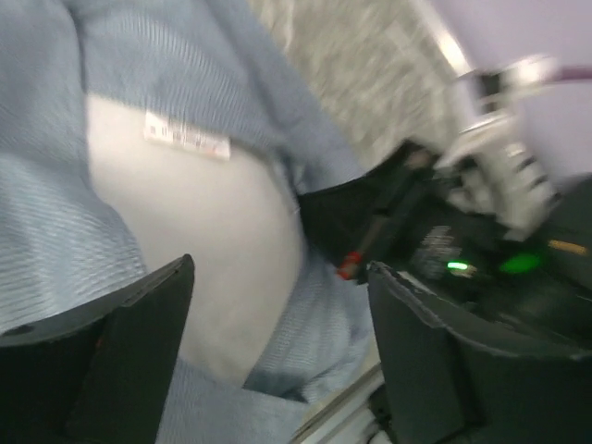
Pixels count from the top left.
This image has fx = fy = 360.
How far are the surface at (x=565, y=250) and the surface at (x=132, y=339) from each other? Roughly 156 millimeters in a straight line.
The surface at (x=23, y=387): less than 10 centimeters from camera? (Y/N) Y.
